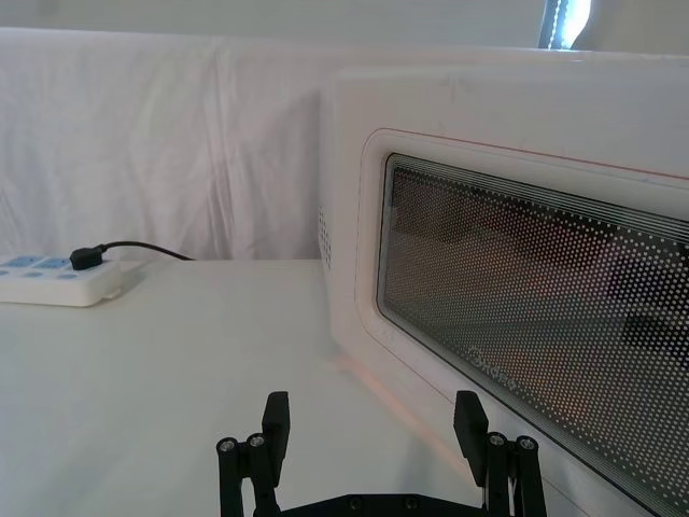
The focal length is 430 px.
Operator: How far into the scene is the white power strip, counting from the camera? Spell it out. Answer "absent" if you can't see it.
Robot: Forty-seven centimetres
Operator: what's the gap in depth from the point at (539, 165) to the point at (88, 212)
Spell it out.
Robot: Forty-four centimetres
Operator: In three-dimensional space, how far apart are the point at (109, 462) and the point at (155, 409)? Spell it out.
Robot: Five centimetres
